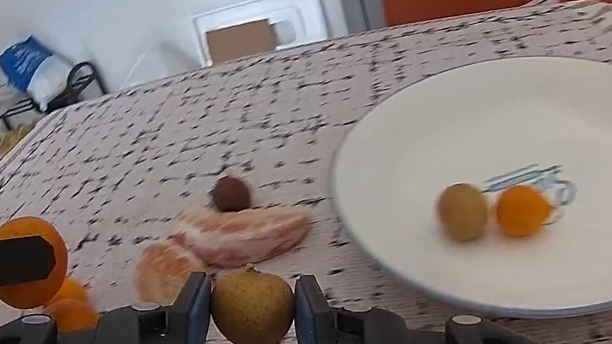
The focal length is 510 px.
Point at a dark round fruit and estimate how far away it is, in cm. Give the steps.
Location: (232, 193)
Endpoints: (210, 194), (252, 194)
Apparent span = 252 - 210 = 42 px
Actual span ≈ 2.6 cm
Depth = focal length · actual span / apparent span = 510 · 2.6 / 42 = 31.6 cm
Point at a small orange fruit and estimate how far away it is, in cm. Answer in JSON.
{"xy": [522, 209], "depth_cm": 21.0}
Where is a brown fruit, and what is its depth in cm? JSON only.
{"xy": [463, 212], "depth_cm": 22.1}
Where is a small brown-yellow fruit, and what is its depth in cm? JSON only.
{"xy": [252, 307], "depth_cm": 12.0}
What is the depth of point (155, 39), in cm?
189.4
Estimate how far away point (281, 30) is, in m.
1.760
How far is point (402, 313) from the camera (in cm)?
21.2
